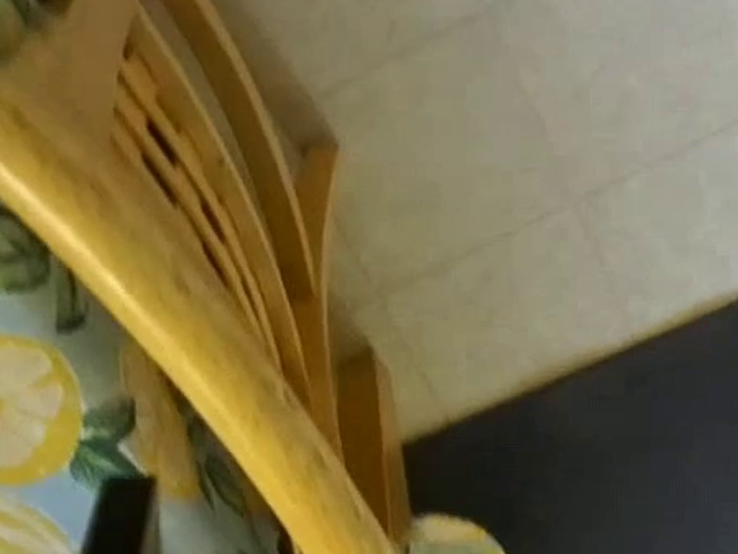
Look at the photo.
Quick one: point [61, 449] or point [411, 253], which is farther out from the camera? point [411, 253]
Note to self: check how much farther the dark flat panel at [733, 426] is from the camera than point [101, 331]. roughly 0.9 m
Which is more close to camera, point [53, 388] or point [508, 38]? point [53, 388]
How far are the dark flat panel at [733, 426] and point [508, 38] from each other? roughly 0.6 m
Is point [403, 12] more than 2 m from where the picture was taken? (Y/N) N
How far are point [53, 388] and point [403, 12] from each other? roughly 0.8 m
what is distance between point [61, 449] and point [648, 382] roughly 1.0 m
